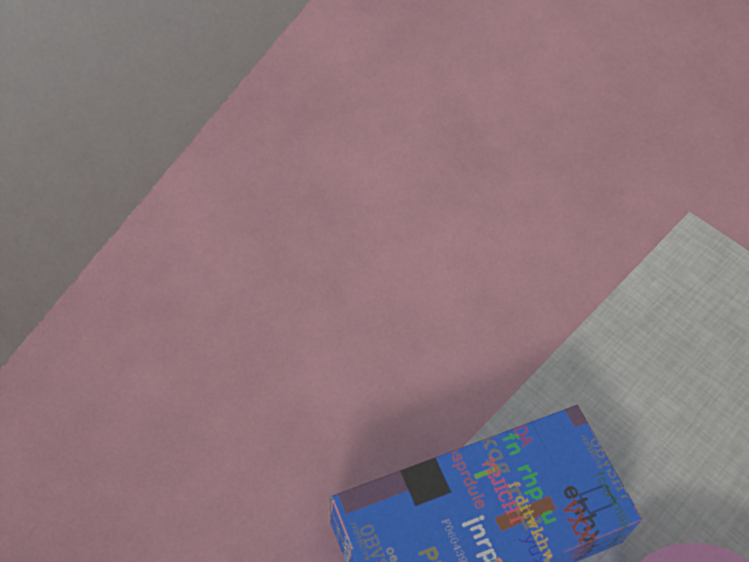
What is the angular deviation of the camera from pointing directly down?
33 deg

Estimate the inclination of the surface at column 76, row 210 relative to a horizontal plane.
90 deg

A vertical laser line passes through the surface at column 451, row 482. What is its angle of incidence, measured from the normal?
0 deg

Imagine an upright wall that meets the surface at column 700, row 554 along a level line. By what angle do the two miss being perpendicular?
0 deg

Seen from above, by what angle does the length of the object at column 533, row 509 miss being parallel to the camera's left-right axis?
22 deg

